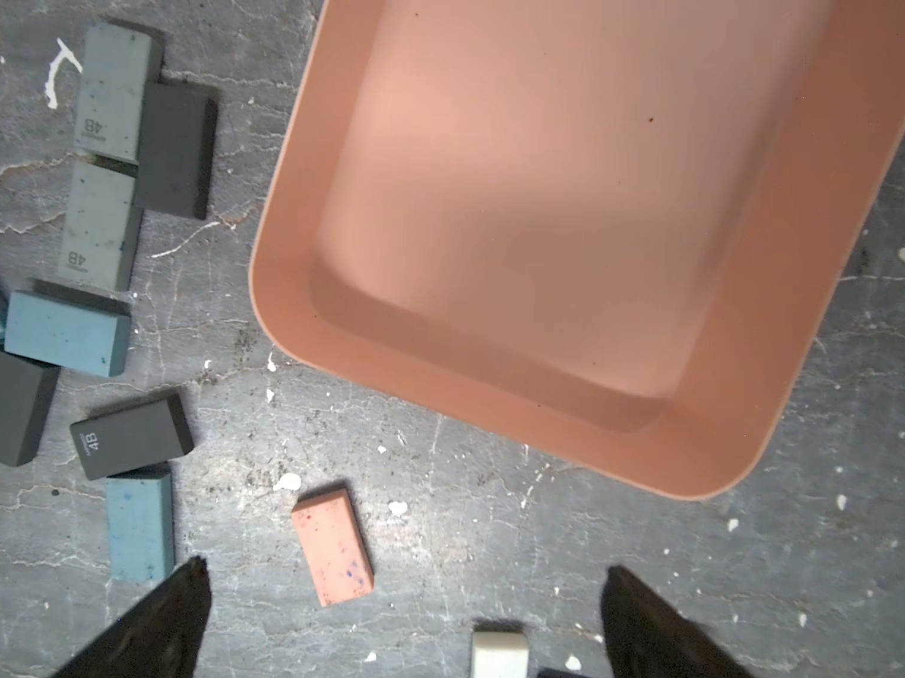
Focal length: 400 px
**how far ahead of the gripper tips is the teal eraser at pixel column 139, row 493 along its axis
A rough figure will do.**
7 cm

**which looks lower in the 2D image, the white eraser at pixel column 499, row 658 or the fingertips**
the white eraser at pixel column 499, row 658

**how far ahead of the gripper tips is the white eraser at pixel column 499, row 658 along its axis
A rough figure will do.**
5 cm

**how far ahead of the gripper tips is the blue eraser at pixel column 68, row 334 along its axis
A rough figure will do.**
9 cm

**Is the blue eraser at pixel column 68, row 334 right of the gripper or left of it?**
left

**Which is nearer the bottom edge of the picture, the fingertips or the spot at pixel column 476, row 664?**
the spot at pixel column 476, row 664

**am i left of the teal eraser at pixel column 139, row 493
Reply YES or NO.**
NO

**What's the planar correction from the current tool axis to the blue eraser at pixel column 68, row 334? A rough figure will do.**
14 cm left, then 2 cm up

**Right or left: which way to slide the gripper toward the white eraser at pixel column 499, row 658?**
right

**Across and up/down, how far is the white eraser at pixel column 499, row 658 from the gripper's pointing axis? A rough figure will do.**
4 cm right, then 11 cm down

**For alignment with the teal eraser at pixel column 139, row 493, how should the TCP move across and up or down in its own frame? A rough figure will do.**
12 cm left, then 4 cm down

